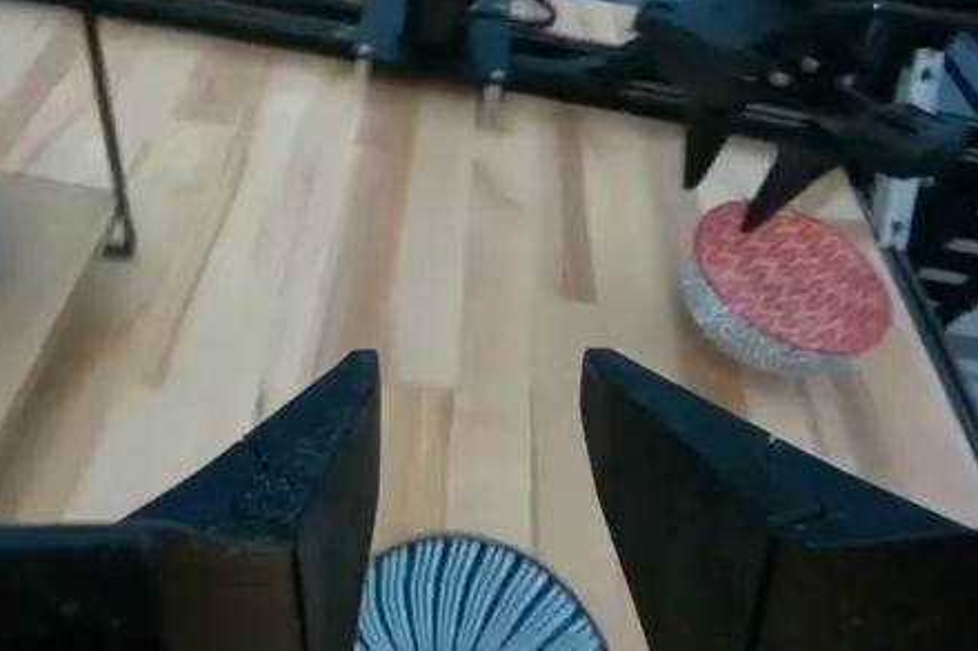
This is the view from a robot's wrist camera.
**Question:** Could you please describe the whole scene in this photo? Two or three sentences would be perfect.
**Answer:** The photo looks past two dark gripper fingers onto a light wooden surface made of strips in varying tones. A round object with blue-and-white radial stripes sits between the fingers at the bottom, and a tilted one with a red patterned face is on the right, near another dark gripper. Dark rails run along the far and right edges, and part of a flat panel with a thin dark post is visible on the left.

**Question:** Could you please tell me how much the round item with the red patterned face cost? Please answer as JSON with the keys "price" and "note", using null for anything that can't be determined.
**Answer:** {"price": null, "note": "The price can't be told from the photo."}

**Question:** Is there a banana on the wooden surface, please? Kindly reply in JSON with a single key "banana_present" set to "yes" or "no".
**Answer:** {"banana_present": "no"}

**Question:** What is the direct line distance between the pink-red patterned bowl at [792, 285] and the blue-and-white patterned bowl at [465, 603]? In inches, please. No need to be exact. Number only.
**Answer:** 12

